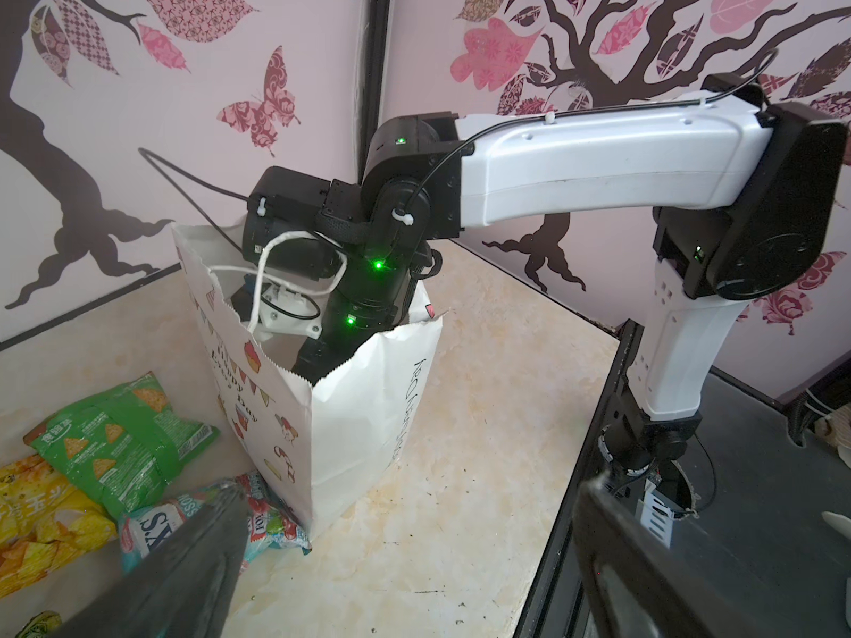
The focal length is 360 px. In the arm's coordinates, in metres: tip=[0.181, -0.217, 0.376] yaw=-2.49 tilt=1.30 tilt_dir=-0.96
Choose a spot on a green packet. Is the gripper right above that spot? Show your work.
Green packet: at (122, 436)
Where the gripper would land: below the picture
Offset right in the picture ≈ -0.270 m
Offset up in the picture ≈ 0.165 m
Picture right, in the arm's axes = (cos(yaw), sin(yaw)) = (cos(-2.49), sin(-2.49)) = (-0.795, -0.606)
Picture up, in the arm's axes = (-sin(yaw), cos(yaw)) = (0.606, -0.795)
Move = offset right * picture right + offset up * picture up = -0.270 * (-0.795, -0.606) + 0.165 * (0.606, -0.795) = (0.315, 0.032) m
New position = tip + move = (0.181, -0.217) + (0.315, 0.032) = (0.496, -0.185) m
Length of the move = sqrt(0.315^2 + 0.032^2) = 0.317 m
Lined up (within 0.02 m)? 0.317 >= 0.02, so no
